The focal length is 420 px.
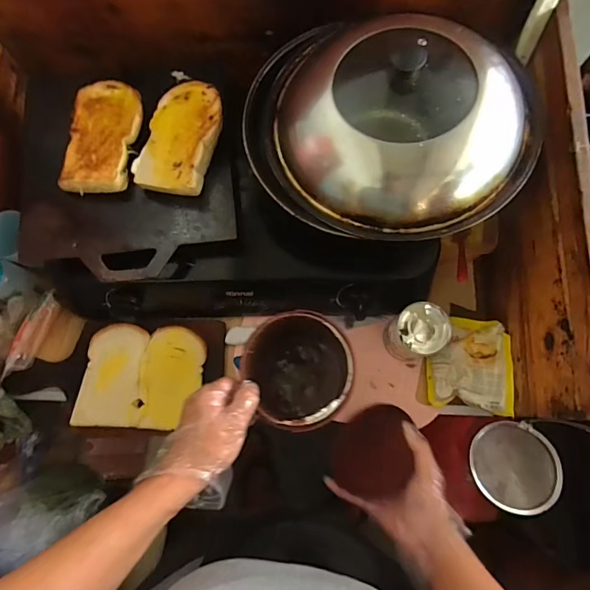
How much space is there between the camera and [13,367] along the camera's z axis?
1.932ft

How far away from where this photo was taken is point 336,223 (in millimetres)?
495

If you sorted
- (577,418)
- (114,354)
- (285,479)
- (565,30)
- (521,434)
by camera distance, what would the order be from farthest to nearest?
1. (285,479)
2. (114,354)
3. (521,434)
4. (565,30)
5. (577,418)

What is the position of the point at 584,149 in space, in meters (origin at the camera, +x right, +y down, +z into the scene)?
(0.320, -0.161, 0.464)

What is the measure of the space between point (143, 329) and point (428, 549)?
0.479m

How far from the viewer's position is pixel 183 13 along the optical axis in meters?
0.626

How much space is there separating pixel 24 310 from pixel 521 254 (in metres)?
0.720

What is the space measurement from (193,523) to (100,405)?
0.608m

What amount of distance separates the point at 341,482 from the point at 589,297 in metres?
0.372

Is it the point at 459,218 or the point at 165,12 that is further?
the point at 165,12

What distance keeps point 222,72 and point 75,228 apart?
0.351m

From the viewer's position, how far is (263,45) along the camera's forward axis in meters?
0.653

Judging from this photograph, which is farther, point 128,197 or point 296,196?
point 128,197

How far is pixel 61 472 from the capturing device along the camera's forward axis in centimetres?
79.3

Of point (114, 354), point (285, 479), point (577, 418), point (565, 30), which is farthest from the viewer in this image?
point (285, 479)

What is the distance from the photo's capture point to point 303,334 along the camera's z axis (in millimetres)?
592

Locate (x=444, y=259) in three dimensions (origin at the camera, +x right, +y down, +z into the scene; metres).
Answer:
(0.244, -0.058, 0.686)

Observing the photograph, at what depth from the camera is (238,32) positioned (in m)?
0.643

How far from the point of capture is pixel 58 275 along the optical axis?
2.230 ft

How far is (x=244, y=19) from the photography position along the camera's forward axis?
2.050 feet

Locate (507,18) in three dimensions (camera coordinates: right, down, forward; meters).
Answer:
(0.295, -0.384, 0.583)

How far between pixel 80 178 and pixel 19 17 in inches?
10.92

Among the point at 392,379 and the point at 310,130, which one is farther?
the point at 392,379
